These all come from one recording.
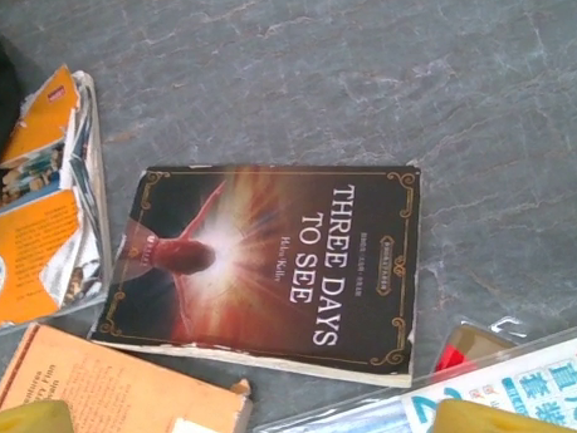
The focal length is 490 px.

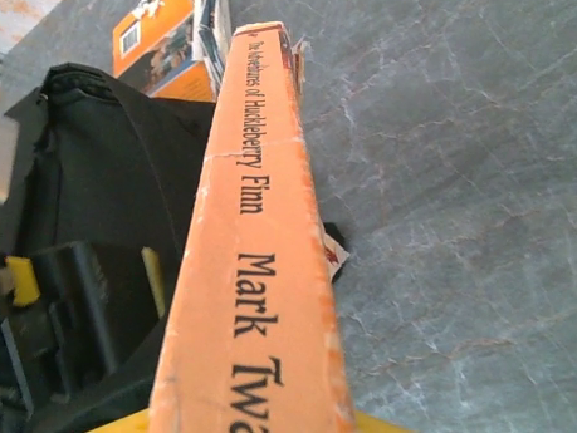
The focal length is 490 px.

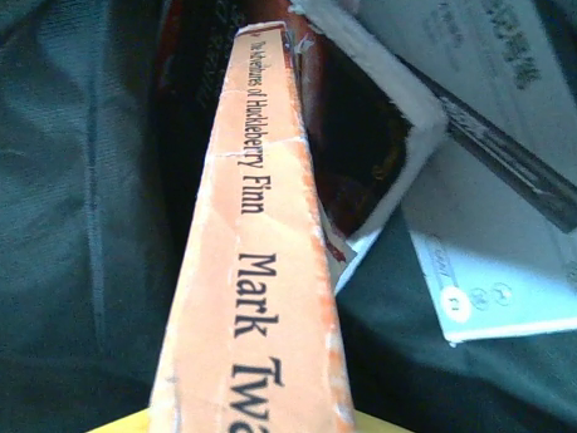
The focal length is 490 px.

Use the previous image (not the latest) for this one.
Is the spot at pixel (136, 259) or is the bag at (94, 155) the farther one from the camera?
the bag at (94, 155)

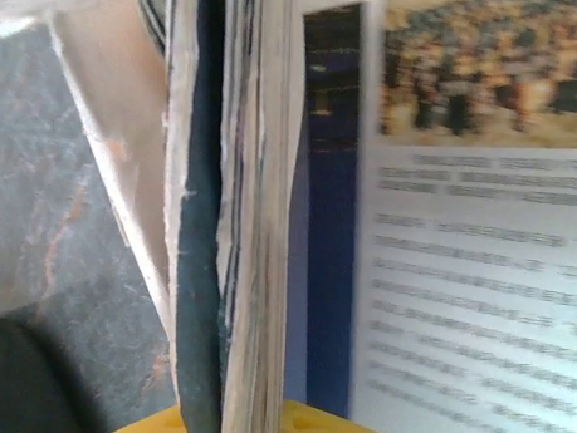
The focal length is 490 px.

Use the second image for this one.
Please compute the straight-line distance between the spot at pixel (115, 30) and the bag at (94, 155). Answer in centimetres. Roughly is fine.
~22 centimeters

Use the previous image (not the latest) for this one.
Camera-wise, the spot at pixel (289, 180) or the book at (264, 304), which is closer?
the book at (264, 304)

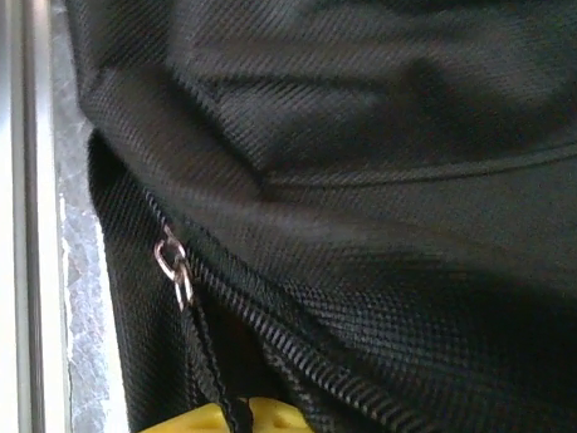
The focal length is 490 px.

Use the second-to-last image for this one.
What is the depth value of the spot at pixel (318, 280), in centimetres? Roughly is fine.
~17 centimeters

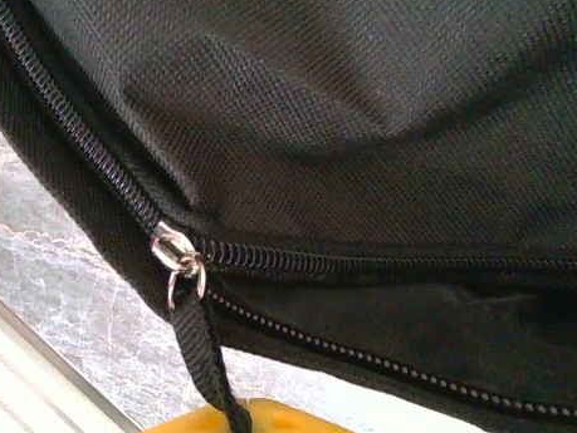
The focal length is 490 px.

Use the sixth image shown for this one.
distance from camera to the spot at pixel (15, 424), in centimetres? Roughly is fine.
~28 centimeters

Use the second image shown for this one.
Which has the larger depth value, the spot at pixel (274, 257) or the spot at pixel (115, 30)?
the spot at pixel (115, 30)

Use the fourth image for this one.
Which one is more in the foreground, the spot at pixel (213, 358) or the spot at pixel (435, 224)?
the spot at pixel (213, 358)

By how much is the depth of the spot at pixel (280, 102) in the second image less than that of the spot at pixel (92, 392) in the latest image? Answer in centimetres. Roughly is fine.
14 centimeters

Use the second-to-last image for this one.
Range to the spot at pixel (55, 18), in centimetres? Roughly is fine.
~24 centimeters

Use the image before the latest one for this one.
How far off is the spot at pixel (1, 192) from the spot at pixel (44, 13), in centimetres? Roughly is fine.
~9 centimeters

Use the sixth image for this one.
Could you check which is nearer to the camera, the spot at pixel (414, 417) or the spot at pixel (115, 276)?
the spot at pixel (414, 417)

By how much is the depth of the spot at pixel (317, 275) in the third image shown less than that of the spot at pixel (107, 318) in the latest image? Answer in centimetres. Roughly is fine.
18 centimeters

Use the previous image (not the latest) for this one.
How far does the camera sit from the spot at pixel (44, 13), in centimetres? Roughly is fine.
~24 centimeters

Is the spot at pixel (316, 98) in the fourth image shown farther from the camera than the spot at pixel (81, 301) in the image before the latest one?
no

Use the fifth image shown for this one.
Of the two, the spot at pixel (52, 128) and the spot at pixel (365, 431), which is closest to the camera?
the spot at pixel (365, 431)

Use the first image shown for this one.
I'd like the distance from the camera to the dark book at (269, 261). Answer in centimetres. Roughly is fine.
~33 centimeters

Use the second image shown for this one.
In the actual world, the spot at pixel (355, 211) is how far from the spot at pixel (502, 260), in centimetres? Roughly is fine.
~9 centimeters

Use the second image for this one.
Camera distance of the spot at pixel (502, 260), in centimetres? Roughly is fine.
~25 centimeters

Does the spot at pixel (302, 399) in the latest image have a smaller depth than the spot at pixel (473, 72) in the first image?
yes

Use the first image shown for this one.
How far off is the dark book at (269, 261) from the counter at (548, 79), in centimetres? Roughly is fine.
~23 centimeters

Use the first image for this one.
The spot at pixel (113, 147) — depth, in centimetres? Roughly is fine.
~41 centimeters

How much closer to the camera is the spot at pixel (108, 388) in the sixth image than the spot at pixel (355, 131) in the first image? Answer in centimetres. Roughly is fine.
11 centimeters

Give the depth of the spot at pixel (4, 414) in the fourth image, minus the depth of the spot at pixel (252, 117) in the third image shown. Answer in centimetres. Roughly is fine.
15 centimeters

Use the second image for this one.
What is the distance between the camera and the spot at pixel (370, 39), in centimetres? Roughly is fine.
~33 centimeters

